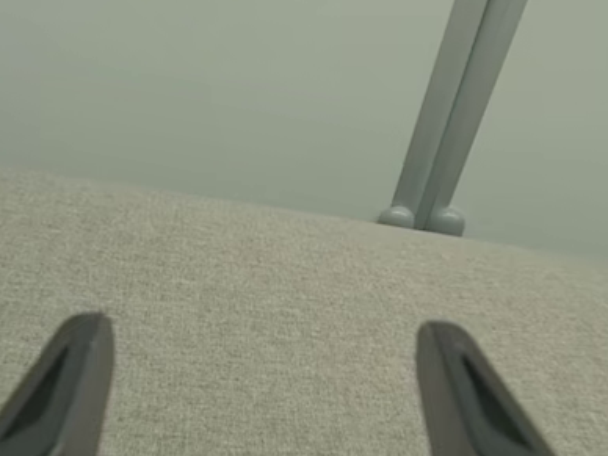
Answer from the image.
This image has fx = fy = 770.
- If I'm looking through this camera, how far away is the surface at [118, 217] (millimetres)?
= 396
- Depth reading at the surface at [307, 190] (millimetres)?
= 780
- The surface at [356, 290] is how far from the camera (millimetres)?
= 373
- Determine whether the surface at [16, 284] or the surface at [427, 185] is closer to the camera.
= surface at [16, 284]
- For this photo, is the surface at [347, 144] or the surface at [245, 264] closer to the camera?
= surface at [245, 264]
